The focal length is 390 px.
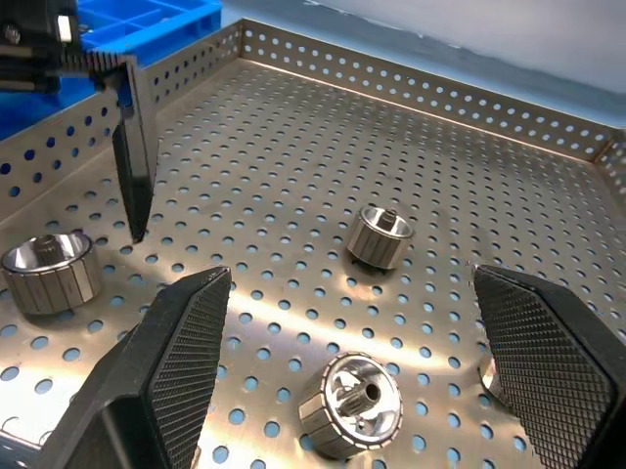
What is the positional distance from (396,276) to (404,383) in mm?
72

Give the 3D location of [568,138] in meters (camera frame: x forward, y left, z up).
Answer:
(0.429, -0.292, 0.108)

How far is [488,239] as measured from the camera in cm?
29.2

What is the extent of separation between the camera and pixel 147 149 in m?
0.182

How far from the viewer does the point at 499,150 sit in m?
0.413

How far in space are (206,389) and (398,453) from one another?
117 mm

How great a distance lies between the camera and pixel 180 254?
0.721ft

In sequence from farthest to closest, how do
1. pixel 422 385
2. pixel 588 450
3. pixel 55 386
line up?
1. pixel 422 385
2. pixel 55 386
3. pixel 588 450

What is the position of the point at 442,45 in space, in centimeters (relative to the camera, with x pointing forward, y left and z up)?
(61.2, -21.5, 30.1)

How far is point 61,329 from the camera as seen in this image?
174mm

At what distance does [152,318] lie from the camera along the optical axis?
0.072 meters

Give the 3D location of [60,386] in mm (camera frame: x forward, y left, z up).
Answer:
(156, 101, -62)

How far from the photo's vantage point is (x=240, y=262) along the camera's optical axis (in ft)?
0.741

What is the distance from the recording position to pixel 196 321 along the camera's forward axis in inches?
3.05

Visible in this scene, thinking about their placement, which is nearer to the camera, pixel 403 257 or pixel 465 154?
pixel 403 257

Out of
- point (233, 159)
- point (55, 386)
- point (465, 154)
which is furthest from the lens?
point (465, 154)

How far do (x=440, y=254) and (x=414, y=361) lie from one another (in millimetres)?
92

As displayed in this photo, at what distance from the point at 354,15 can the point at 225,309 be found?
2.133ft

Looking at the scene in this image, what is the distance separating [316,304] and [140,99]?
0.135 metres

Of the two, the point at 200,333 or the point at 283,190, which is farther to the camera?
the point at 283,190

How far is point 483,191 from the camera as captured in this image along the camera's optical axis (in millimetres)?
343

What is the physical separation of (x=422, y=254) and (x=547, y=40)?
1.695 feet

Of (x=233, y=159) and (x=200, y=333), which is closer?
(x=200, y=333)
